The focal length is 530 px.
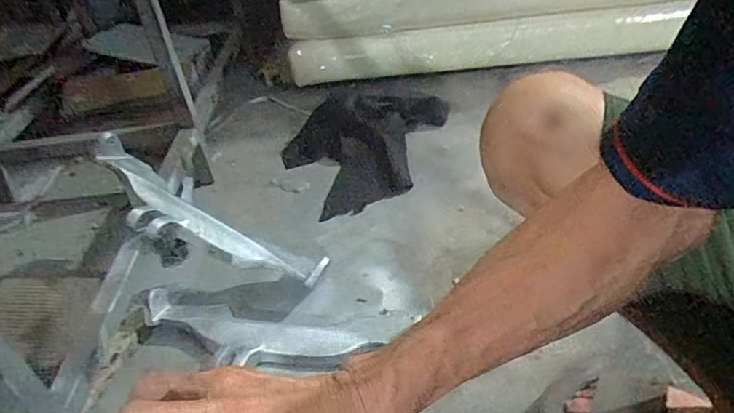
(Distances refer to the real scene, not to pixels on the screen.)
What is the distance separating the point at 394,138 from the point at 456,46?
31.8 centimetres

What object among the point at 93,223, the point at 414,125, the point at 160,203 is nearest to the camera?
the point at 160,203

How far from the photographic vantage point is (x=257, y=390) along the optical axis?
0.949 feet

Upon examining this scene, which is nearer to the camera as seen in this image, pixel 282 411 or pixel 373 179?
pixel 282 411

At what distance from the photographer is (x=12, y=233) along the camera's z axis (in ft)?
3.389

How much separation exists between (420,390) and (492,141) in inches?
10.42

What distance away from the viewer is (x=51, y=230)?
1.038 m

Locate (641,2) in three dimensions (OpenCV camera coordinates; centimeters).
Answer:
(63.8, -47.6, 122.8)

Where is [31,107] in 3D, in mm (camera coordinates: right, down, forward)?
(-836, -248, 1314)

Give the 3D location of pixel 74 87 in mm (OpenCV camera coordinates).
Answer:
(-723, -295, 1304)

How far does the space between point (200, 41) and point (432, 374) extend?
1.227 metres

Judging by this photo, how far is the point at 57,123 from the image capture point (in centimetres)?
136.8

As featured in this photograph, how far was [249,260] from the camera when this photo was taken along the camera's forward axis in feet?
2.586

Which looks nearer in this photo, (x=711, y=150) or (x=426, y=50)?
(x=711, y=150)

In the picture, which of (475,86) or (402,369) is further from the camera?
(475,86)

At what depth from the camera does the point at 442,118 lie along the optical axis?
1.190m

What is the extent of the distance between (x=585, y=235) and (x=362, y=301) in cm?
50.4

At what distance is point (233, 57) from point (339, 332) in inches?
37.37

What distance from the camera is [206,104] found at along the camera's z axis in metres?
1.261

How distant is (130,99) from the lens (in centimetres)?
134.6

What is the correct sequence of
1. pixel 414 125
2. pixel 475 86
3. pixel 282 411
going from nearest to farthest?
pixel 282 411 < pixel 414 125 < pixel 475 86

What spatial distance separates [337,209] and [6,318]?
561mm

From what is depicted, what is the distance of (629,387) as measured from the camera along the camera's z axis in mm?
596
